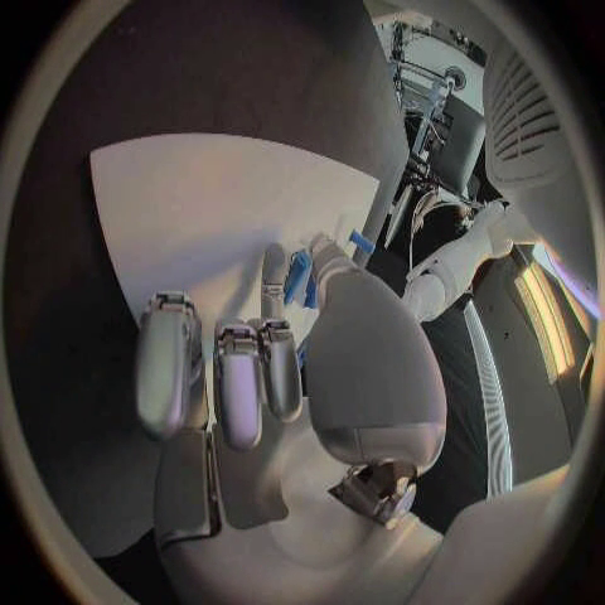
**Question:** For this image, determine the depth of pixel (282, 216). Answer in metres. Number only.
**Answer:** 0.127

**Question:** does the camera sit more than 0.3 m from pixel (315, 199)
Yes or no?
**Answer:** No.

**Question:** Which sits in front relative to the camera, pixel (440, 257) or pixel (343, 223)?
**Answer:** pixel (343, 223)

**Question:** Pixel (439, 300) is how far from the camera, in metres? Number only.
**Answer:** 0.310

